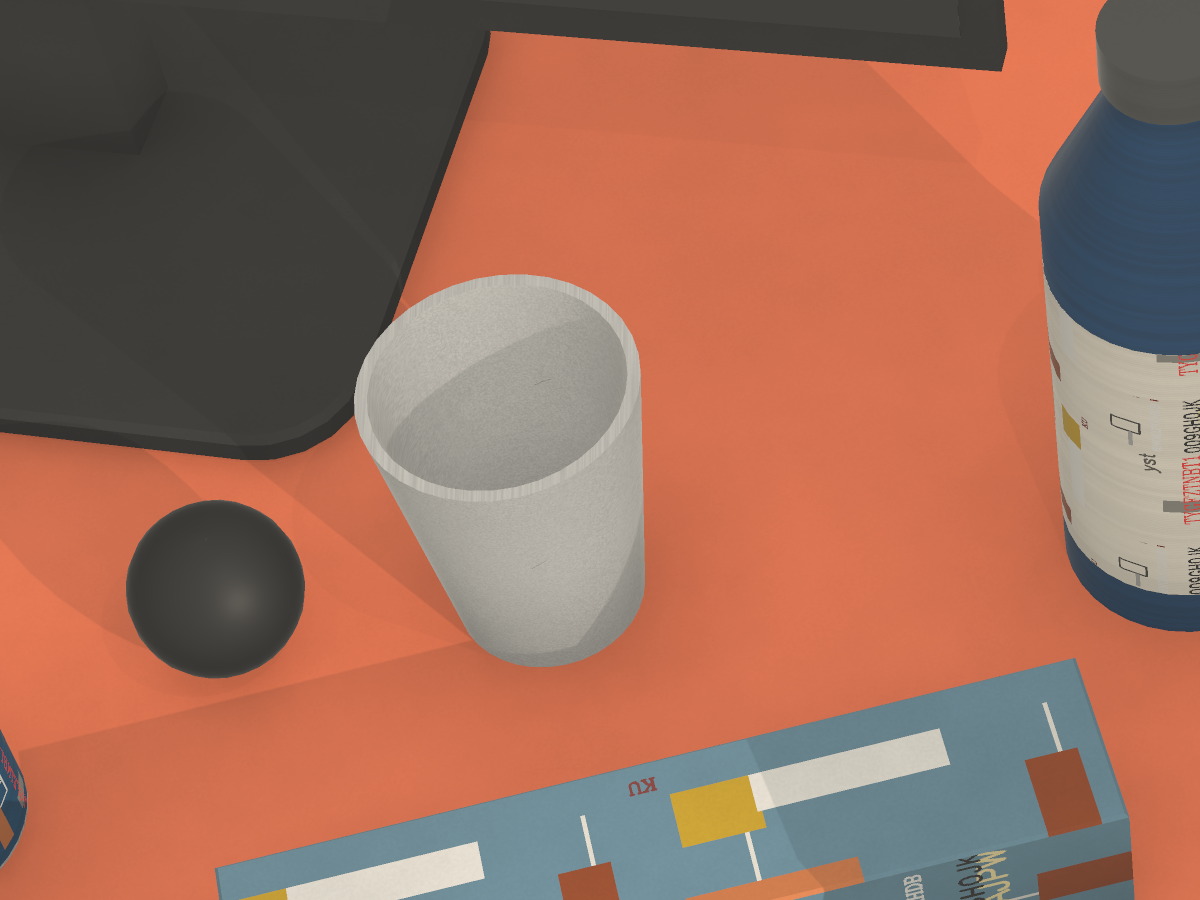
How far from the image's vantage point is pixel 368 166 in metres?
0.978

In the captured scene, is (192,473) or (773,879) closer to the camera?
(773,879)

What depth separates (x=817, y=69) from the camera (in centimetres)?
99.0

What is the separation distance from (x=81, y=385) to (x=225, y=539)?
3.85 inches

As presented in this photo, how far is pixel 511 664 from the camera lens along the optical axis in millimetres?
884

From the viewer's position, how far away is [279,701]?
0.888 metres

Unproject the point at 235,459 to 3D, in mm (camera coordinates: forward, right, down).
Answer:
(936, -93, 2)

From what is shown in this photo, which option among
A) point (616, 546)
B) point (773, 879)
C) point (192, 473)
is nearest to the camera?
point (773, 879)

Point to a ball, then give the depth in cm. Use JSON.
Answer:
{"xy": [215, 589], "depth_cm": 86.3}

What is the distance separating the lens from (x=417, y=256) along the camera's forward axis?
96.9 centimetres

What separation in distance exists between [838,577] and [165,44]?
0.863 feet

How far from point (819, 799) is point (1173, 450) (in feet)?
0.358

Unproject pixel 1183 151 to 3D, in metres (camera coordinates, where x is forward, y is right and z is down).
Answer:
(0.753, 0.119, -0.061)

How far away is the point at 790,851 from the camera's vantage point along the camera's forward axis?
0.796 metres

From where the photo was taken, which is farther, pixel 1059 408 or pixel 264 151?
pixel 264 151

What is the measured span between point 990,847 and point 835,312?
19.2 cm

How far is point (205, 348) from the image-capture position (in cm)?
94.7

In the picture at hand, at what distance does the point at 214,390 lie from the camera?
3.077 feet
